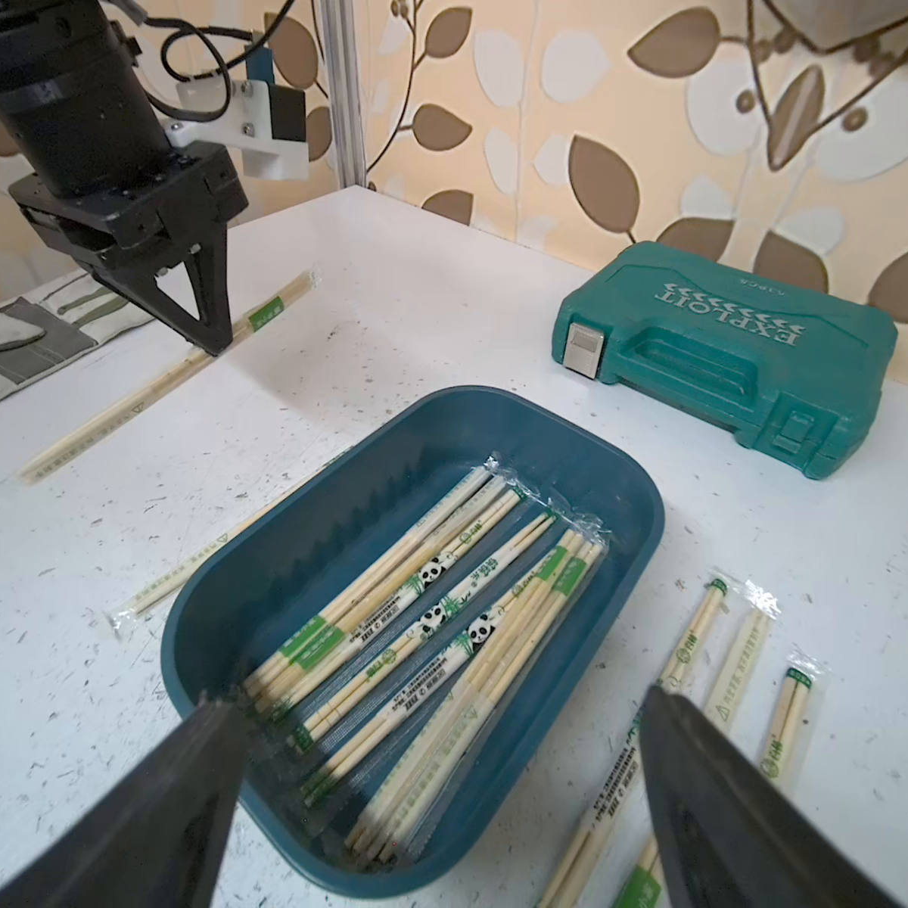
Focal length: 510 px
(1) moving the gripper right: does that increase its distance from the smooth plastic tray seen at (272, 578)?
A: Yes
B: No
Solution: A
(2) To reach the smooth plastic tray seen at (272, 578), which vertical direction in the picture must the green tool case seen at (762, 354) travel?
A: up
B: down
Solution: B
(3) To be horizontally centred in the wrist-camera photo, does the green tool case seen at (762, 354) need to move right or left?
A: left
B: right
Solution: A
(4) Does pushing the gripper 60 cm ahead make its fingertips undershoot the green tool case seen at (762, 354)?
A: Yes
B: No
Solution: B
